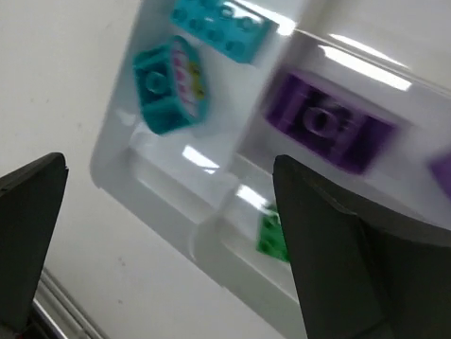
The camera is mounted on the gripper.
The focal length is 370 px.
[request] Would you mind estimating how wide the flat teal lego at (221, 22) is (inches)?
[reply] 1.3 inches.
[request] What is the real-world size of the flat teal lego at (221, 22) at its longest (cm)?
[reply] 6.6 centimetres.
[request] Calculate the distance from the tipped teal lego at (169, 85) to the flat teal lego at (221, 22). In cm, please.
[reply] 5.3 centimetres.
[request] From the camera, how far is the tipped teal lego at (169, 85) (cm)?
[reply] 24.1 centimetres.
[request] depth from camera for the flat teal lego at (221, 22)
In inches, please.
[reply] 9.4 inches.
